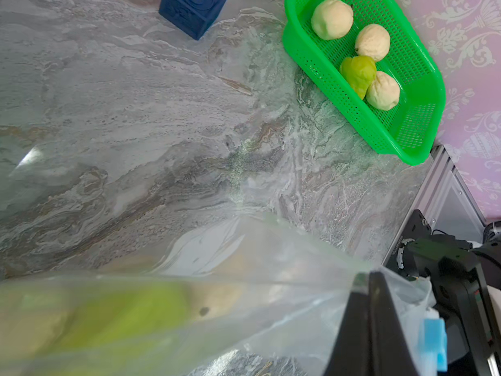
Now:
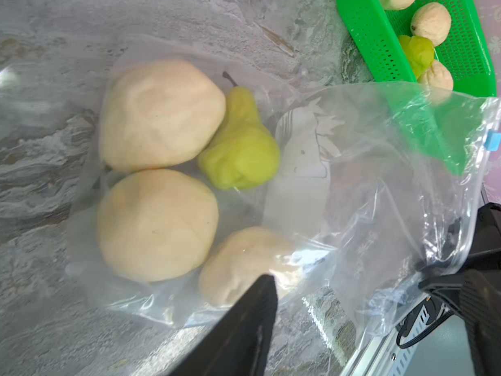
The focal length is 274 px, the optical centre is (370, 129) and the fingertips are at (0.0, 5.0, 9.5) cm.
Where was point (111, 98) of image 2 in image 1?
[109, 156]
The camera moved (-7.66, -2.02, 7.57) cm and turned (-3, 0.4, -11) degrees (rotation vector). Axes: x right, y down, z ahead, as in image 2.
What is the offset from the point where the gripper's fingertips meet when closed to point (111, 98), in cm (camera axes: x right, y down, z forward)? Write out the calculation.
In image 1: (109, 156)
Lens distortion: small
Corrected for the turn = (109, 156) rotated by (3, -0.4, 11) degrees = (106, 91)
Shift in y = 91 - 98 = -7 px, too small to triangulate
Estimated depth ≈ 18.7 cm
Right of the camera = (x - centre x) · depth / focal length = (111 - 370) · 18.7 / 274 = -17.7 cm
Down from the camera = (y - centre y) · depth / focal length = (98 - 129) · 18.7 / 274 = -2.1 cm
Offset = (right, down, depth) - fingertips = (-17.7, -2.1, 18.7) - (0.0, 5.0, 9.5) = (-17.7, -7.1, 9.2) cm
Would the fingertips close on that exact spot? no
